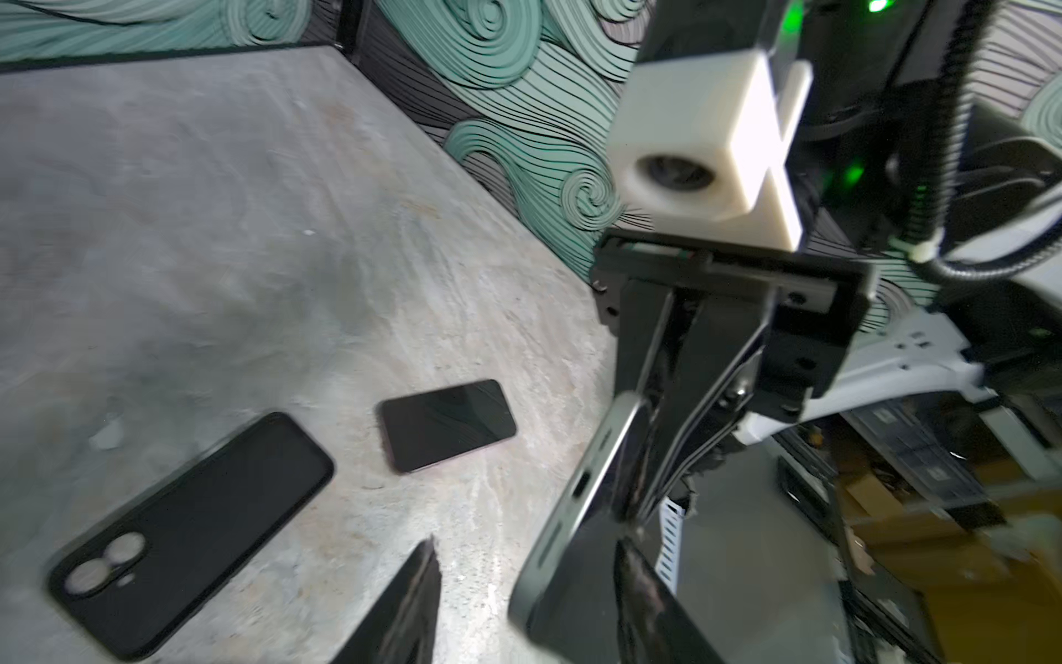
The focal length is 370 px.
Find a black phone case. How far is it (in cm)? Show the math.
Location: (212, 517)
Opposite edges: (157, 491), (235, 573)
Size in pixels = √((235 − 157)² + (573 − 491)²) = 113 px
True size ≈ 7.6 cm
Distance from the camera = focal length × true size ÷ size in pixels = 370 × 7.6 ÷ 113 = 24.9 cm
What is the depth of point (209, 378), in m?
0.308
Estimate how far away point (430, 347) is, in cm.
43.9
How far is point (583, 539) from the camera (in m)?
0.100
